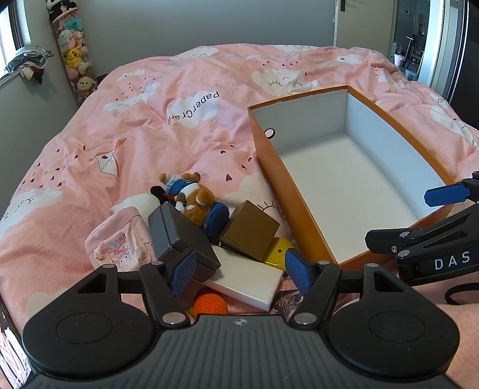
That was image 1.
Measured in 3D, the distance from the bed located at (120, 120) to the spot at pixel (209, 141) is 0.27 m.
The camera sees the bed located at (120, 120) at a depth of 0.51 m.
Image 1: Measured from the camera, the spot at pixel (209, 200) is 0.29 m away.
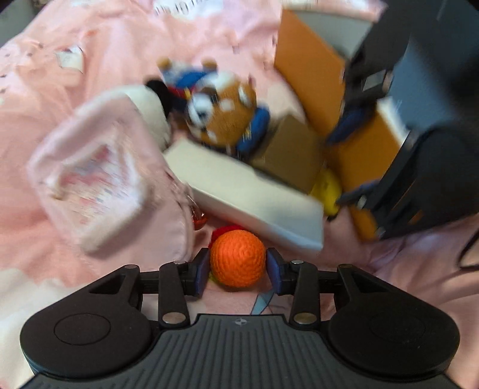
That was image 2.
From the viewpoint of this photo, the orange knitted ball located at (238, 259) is 0.13 m away.
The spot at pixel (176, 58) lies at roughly 0.26 m from the camera.
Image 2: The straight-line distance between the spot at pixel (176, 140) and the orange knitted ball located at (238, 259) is 0.13 m.
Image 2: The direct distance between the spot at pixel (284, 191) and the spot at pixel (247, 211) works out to 0.05 m.
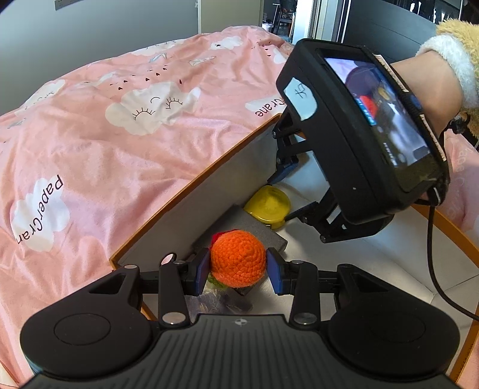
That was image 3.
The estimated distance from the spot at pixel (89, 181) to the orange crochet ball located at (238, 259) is 0.25 m.
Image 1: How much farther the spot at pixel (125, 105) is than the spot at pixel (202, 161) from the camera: 0.18 m.
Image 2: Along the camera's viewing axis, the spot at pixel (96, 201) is 0.11 m out.
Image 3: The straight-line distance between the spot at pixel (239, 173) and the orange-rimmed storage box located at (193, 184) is 0.06 m.
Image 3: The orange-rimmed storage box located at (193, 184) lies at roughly 0.18 m from the camera.
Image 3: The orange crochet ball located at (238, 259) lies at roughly 0.13 m from the camera.
